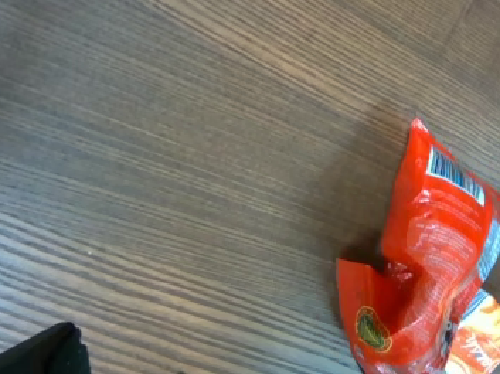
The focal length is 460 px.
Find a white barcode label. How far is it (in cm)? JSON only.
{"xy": [444, 169], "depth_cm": 25.0}
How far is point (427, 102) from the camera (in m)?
0.28
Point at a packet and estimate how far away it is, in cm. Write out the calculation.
Location: (405, 298)
Opposite edges: (365, 372), (461, 169)
Apparent size = √((461 - 365)² + (372 - 169)²) = 225 px
Real size ≈ 13.0 cm
Depth = focal length · real size / apparent size = 460 · 13.0 / 225 = 26.6 cm
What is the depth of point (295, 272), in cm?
27.6
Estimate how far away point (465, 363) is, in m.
0.30
